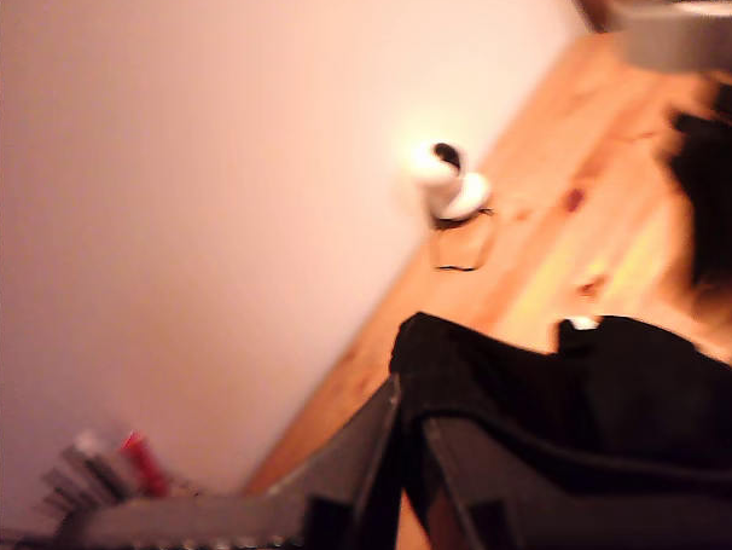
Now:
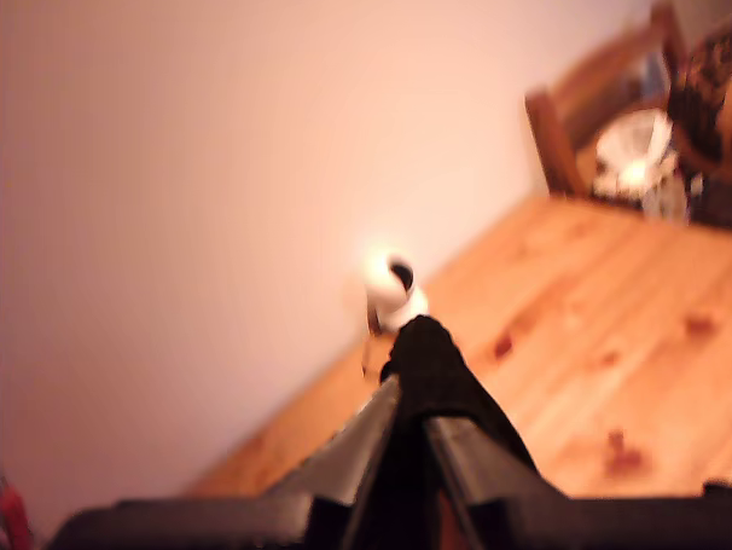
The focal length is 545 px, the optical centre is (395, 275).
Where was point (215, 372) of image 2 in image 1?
[291, 298]
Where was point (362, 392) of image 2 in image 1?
[438, 289]
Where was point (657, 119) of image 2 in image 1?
out of view
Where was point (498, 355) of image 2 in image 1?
[570, 208]
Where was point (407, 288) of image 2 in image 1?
[459, 174]
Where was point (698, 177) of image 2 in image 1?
out of view
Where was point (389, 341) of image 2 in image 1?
[454, 231]
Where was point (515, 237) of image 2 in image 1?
[564, 88]
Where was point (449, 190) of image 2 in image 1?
[479, 55]
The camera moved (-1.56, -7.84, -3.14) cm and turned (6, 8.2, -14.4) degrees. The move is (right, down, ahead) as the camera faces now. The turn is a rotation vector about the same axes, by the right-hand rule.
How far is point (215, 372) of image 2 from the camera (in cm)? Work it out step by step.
Same point in image 1: (291, 298)
Lens distortion: small
With the camera's turn undone = (291, 298) rotated by (-6, -8.2, 14.4) degrees = (197, 319)
Disparity in y = 319 − 372 = -53 px
Pixels from centre = 319 − 275 = 44 px
Depth = (focal length × move down − pixels from centre × move ahead) / disparity = (545 × (-7.84) − 44 × (-3.14)) / (-53) = (-4272.8 − (-138.16)) / (-53) = -4134.64 / (-53) = 78.0 cm
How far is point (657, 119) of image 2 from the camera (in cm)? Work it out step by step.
Same point in image 1: out of view, so can't triangulate
Depth ≈ 95.9 cm
